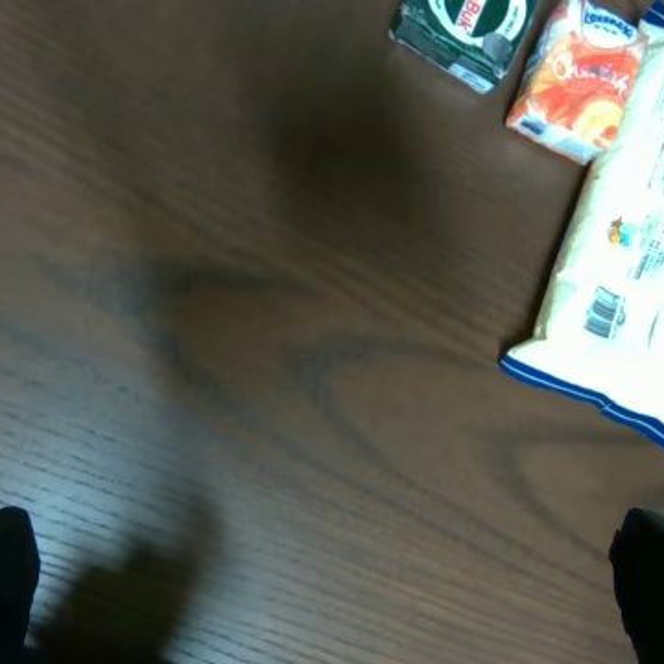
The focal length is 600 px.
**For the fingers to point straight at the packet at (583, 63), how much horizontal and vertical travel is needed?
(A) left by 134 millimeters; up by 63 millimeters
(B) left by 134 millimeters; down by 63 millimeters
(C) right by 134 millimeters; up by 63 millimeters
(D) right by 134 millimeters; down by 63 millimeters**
(C) right by 134 millimeters; up by 63 millimeters

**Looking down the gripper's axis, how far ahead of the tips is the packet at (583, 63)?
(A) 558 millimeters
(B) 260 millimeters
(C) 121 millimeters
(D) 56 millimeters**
(B) 260 millimeters

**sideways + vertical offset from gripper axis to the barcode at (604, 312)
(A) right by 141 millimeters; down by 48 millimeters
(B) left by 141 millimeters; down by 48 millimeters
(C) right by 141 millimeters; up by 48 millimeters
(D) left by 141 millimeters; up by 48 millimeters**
(A) right by 141 millimeters; down by 48 millimeters

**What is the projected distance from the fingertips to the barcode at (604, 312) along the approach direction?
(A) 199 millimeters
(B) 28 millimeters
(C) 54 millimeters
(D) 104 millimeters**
(A) 199 millimeters

